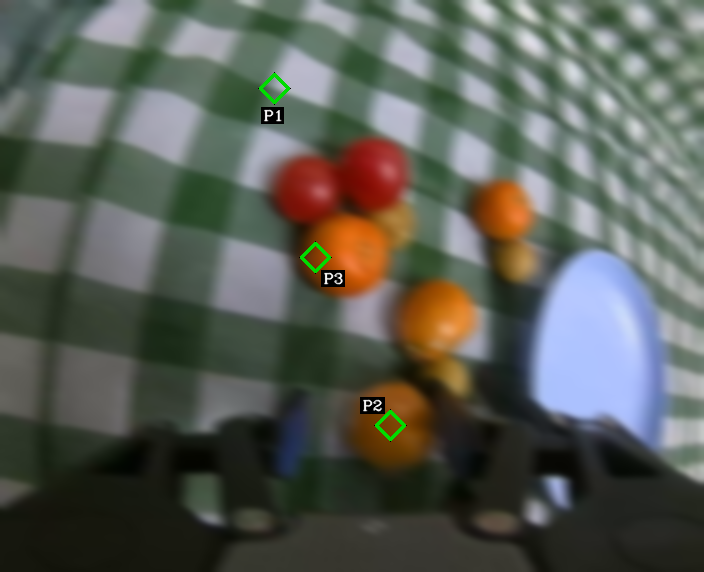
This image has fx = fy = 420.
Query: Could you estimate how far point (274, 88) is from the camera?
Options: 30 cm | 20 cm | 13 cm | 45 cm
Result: 20 cm
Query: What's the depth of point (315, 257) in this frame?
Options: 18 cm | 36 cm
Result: 18 cm
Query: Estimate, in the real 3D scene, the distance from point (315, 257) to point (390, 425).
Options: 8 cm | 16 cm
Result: 8 cm
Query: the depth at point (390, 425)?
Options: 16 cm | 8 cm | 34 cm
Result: 16 cm
